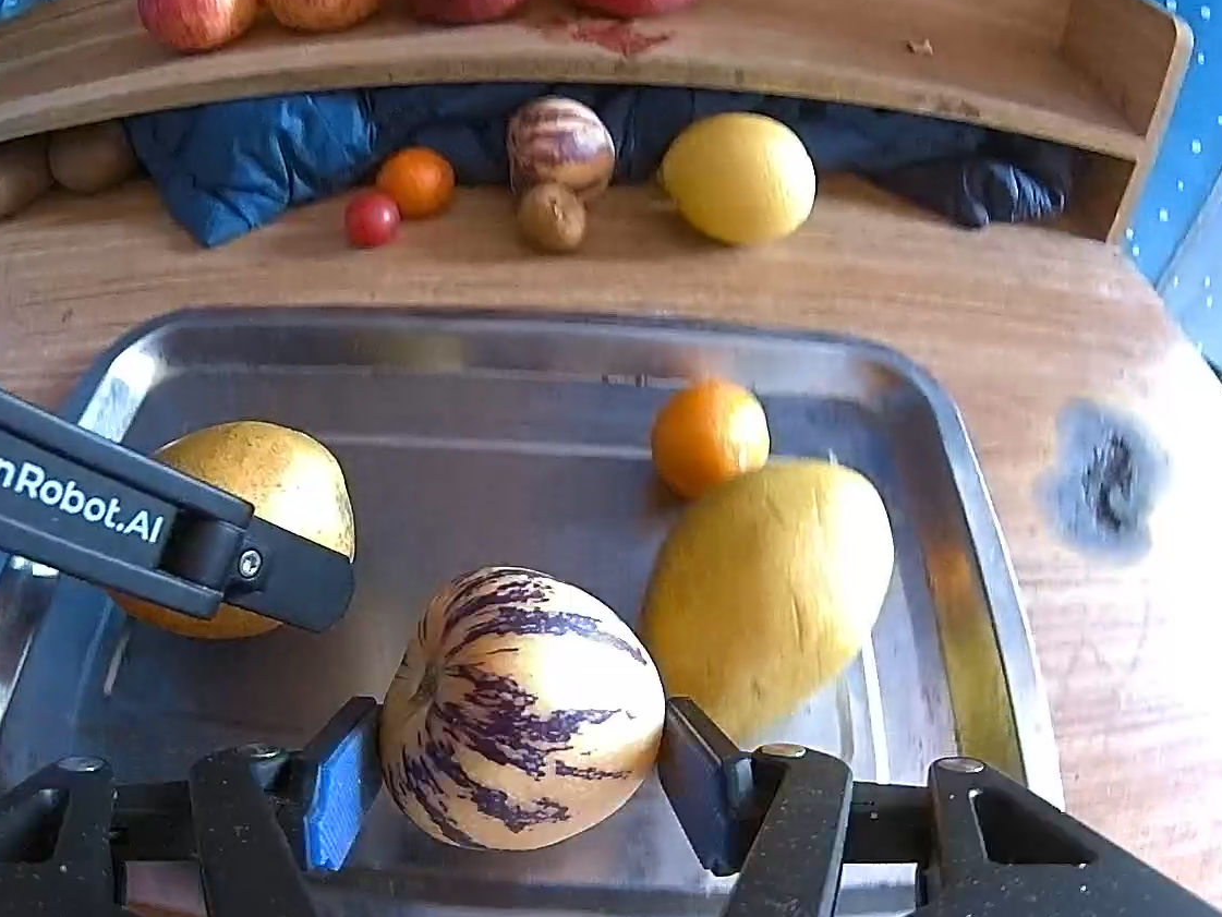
Q: Of the statements the pale fruit at (x=770, y=577) is nearer or the small brown fruit at (x=552, y=218) is nearer, regarding closeness to the lens, which one holds?
A: the pale fruit is nearer
Q: If each object's y is its pixel distance from the top edge of the image, which is farther from zero, the pale fruit at (x=770, y=577) or the small brown fruit at (x=552, y=218)?
A: the pale fruit
Q: Suppose the pale fruit at (x=770, y=577) and the small brown fruit at (x=552, y=218) traded spots. Would the pale fruit at (x=770, y=577) then be farther from the camera than the small brown fruit at (x=552, y=218)?
A: yes
